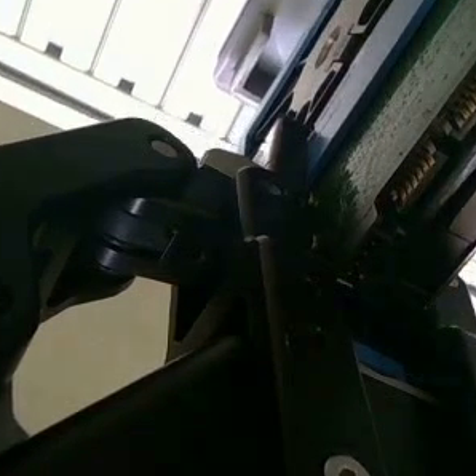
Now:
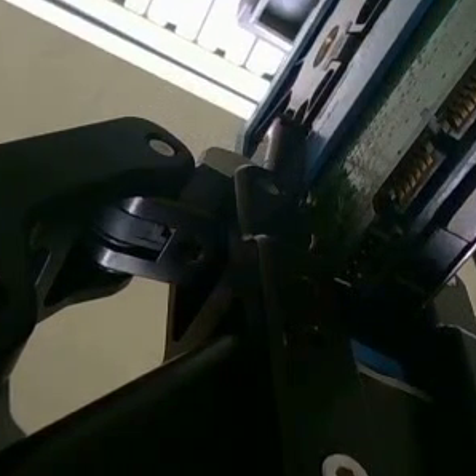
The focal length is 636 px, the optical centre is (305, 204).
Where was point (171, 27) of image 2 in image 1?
[127, 89]
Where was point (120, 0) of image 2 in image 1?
[57, 53]
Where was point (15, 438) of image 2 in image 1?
on the gripper
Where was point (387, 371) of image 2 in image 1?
on the gripper
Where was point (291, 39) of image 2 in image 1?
hidden
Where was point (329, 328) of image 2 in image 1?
on the gripper
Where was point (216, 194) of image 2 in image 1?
on the gripper
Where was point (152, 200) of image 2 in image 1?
on the gripper
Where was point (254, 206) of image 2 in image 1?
on the gripper
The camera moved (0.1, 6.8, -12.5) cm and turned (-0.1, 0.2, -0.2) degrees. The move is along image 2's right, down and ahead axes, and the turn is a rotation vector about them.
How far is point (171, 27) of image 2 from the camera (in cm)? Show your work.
Match in image 1: (127, 89)
Lens distortion: small
Corrected for the turn = (127, 89) rotated by (0.1, -0.2, 0.2) degrees = (125, 87)
Parallax in y = 87 − 27 = 60 px
Pixels from centre = 87 − 204 = -117 px
Depth = (focal length × move down − pixels from centre × move ahead) ÷ parallax = (636 × 6.8 − (-117) × (-12.5)) ÷ 60 = (4324.8 − 1462.5) ÷ 60 = 2862.3 ÷ 60 = 47.7 cm
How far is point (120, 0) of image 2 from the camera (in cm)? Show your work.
Match in image 1: (57, 53)
Lens distortion: small
Corrected for the turn = (57, 53) rotated by (0.1, -0.2, 0.2) degrees = (55, 51)
Parallax in x = 55 − 120 = -65 px
Pixels from centre = 55 − 305 = -250 px
Depth = (focal length × move right − pixels from centre × move ahead) ÷ parallax = (636 × 0.1 − (-250) × (-12.5)) ÷ (-65) = (63.6 − 3125) ÷ (-65) = -3061.4 ÷ (-65) = 47.1 cm
